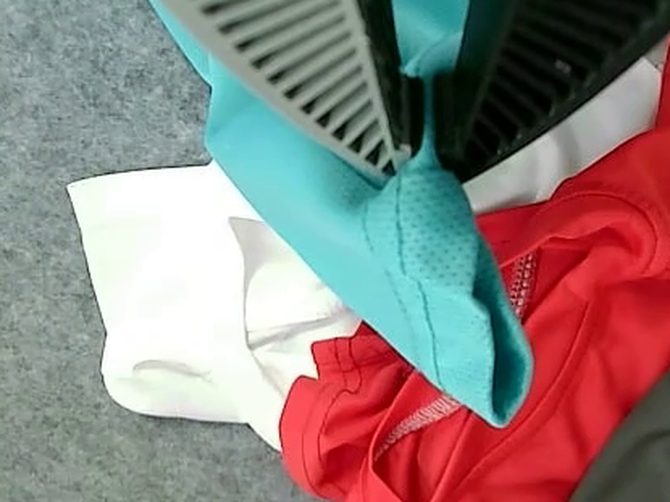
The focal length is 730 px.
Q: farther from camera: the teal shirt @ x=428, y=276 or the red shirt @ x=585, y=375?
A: the red shirt
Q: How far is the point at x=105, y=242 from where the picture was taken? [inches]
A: 11.5 inches
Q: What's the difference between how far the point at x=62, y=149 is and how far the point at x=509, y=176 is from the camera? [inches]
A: 2.2 inches
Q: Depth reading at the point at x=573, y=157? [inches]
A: 9.2 inches
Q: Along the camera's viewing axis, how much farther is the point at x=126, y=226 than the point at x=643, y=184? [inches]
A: 3.3 inches
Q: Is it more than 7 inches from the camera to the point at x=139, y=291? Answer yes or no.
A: yes
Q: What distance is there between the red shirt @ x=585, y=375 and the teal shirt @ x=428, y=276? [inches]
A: 4.9 inches
